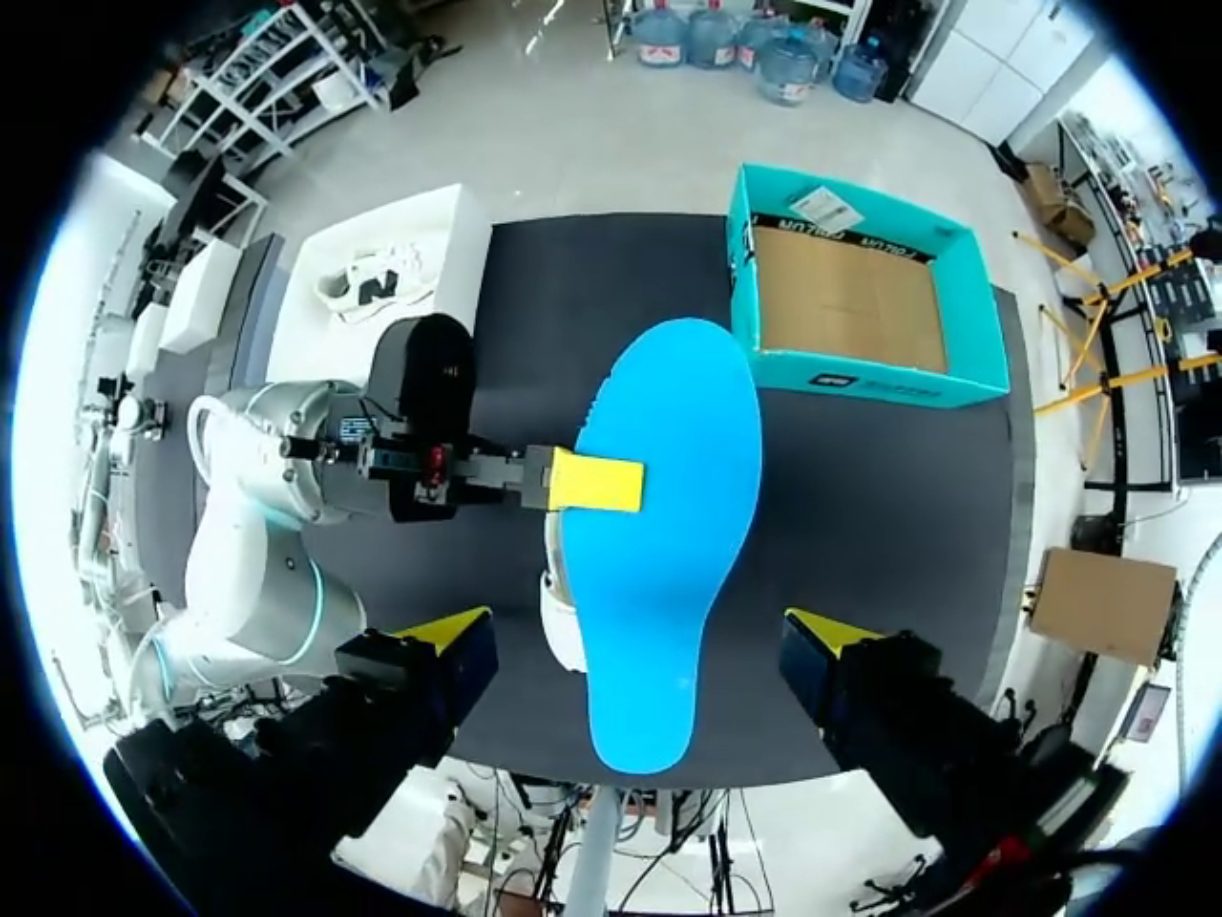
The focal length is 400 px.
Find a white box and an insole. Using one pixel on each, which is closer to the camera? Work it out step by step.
White box: pixel (316, 344), depth ≈ 56.4 cm
Insole: pixel (676, 409), depth ≈ 18.0 cm
Depths: 18.0 < 56.4
Closer to the camera: insole
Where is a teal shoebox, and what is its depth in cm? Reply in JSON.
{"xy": [863, 295], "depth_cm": 53.8}
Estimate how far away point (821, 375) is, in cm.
45.8
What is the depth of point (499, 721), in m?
0.56
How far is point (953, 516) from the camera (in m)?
0.53
